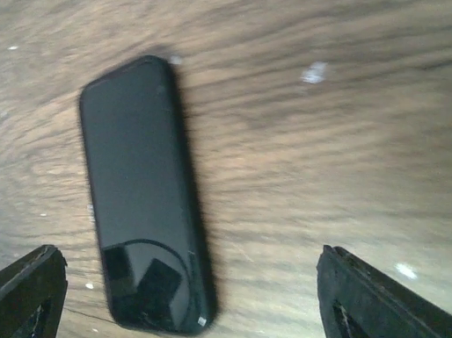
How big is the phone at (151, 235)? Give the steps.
Real size: about 15.0 cm
Endpoints: (123, 65), (167, 331)
Apparent size = sqrt((167 - 123)^2 + (331 - 65)^2) = 270 px
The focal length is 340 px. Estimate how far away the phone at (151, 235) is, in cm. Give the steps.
Distance = focal length * real size / apparent size = 340 * 15.0 / 270 = 18.9 cm
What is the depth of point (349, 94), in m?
0.139
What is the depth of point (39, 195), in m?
0.275
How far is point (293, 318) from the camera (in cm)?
15.4
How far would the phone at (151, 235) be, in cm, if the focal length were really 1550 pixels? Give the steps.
Distance = focal length * real size / apparent size = 1550 * 15.0 / 270 = 86.1 cm
